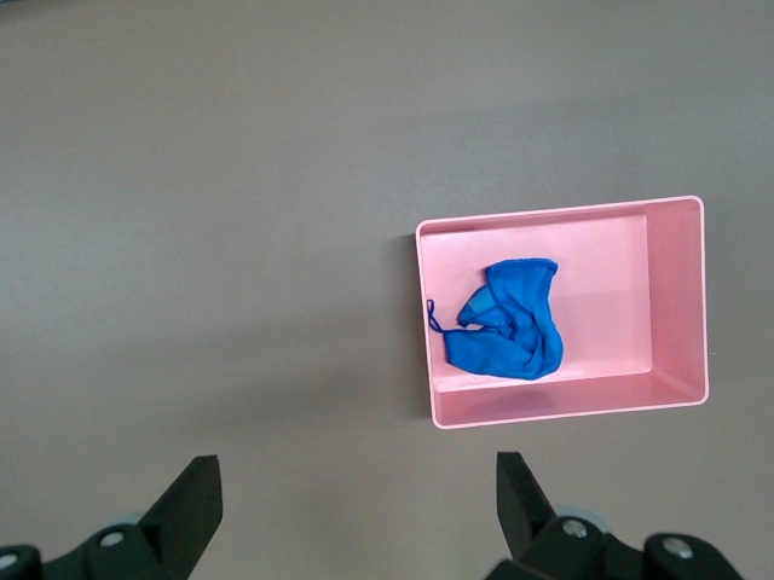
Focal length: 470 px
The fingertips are 46.9cm off the table.
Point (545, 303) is 2.6cm above the table.
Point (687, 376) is 6.0cm above the table.
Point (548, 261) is 2.1cm above the table.
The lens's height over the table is 62.5cm.
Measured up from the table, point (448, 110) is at 0.0cm.
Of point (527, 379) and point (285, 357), point (527, 379) is higher.
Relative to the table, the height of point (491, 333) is 1.6cm.
